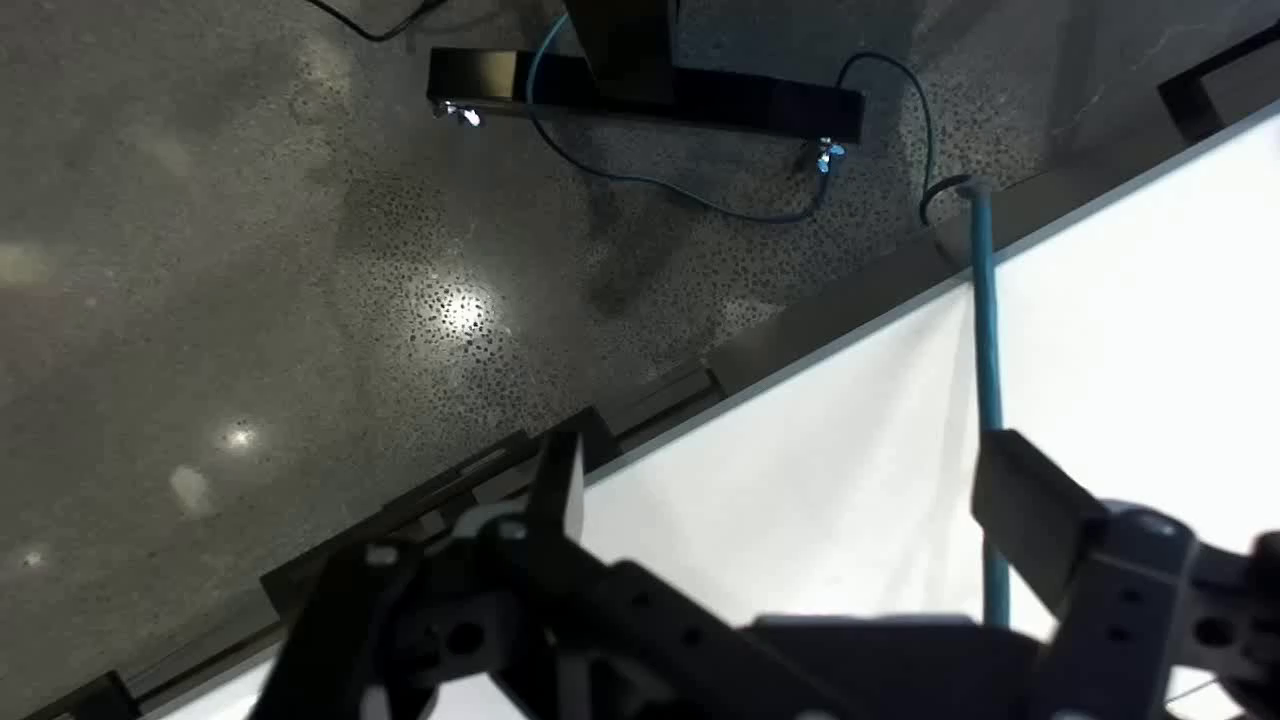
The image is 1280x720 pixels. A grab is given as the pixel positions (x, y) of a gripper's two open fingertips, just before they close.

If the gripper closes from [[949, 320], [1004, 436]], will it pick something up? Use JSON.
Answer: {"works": false, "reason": "slips"}

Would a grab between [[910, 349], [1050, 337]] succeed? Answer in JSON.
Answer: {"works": true}

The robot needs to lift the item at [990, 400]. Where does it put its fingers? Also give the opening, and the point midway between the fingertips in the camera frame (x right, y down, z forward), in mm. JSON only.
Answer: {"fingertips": [[943, 334], [1016, 334]], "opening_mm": 29, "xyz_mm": [137, -12, 300]}

